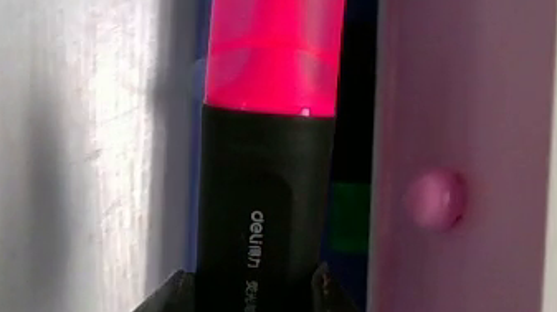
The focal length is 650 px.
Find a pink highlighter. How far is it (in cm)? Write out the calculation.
Pixel: (268, 122)
Endpoints: (201, 181), (326, 192)
Size in the image = sqrt((326 - 201)^2 + (192 - 181)^2) = 125 px
Physical size ≈ 2.6 cm
Distance = focal length * physical size / size in the image = 650 * 2.6 / 125 = 13.5 cm
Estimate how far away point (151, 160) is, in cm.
27.7
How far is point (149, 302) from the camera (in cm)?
12.2
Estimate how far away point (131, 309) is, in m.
0.278
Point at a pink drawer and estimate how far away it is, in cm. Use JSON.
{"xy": [466, 89], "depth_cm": 18.4}
